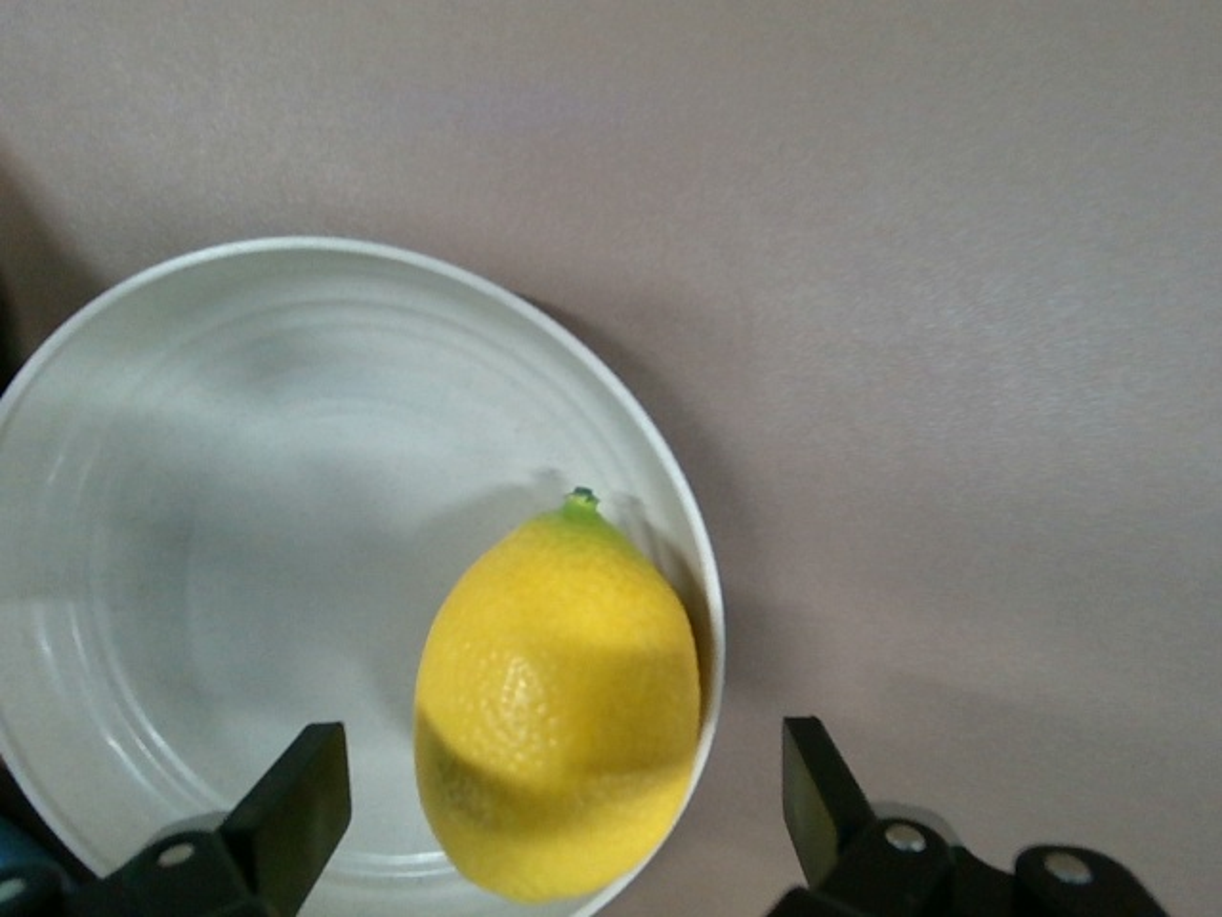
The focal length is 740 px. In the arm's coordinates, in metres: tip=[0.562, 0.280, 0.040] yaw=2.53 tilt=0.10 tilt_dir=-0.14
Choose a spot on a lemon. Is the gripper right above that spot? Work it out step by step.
Lemon: at (560, 723)
Going straight down, the gripper lands at: (566, 730)
Error right in the image ≈ 0.001 m
Error up in the image ≈ 0.011 m
Image right, in the arm's axes = (cos(yaw), sin(yaw)) = (cos(2.53), sin(2.53)) = (-0.819, 0.574)
Image up, in the arm's axes = (-sin(yaw), cos(yaw)) = (-0.574, -0.819)
Move = error right × image right + error up × image up = 0.001 × (-0.819, 0.574) + 0.011 × (-0.574, -0.819) = (-0.007, -0.008) m
Target = tip + move = (0.562, 0.280) + (-0.007, -0.008) = (0.555, 0.272) m
Distance to move = √((-0.007)² + (-0.008)²) = 0.011 m
Lined up (within 0.02 m)? 0.011 < 0.02, so yes
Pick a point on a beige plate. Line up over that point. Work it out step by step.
Beige plate: at (210, 383)
Going straight down, the gripper lands at: (566, 730)
Error right in the image ≈ -0.097 m
Error up in the image ≈ 0.075 m
Image right, in the arm's axes = (cos(yaw), sin(yaw)) = (cos(2.53), sin(2.53)) = (-0.819, 0.574)
Image up, in the arm's axes = (-sin(yaw), cos(yaw)) = (-0.574, -0.819)
Move = error right × image right + error up × image up = -0.097 × (-0.819, 0.574) + 0.075 × (-0.574, -0.819) = (0.036, -0.117) m
Target = tip + move = (0.562, 0.280) + (0.036, -0.117) = (0.598, 0.163) m
Distance to move = √(0.036² + (-0.117)²) = 0.122 m
Already lined up (within 0.02 m)? 0.122 ≥ 0.02, so no
